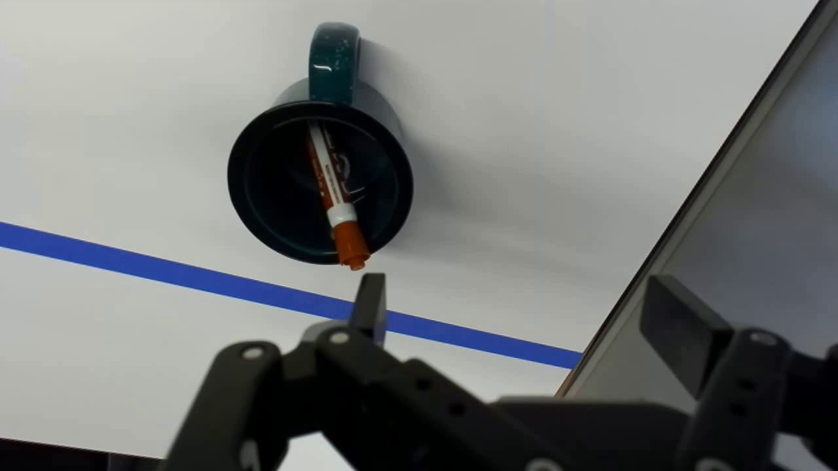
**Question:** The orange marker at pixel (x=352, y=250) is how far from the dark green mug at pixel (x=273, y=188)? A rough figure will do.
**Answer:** About 7 cm.

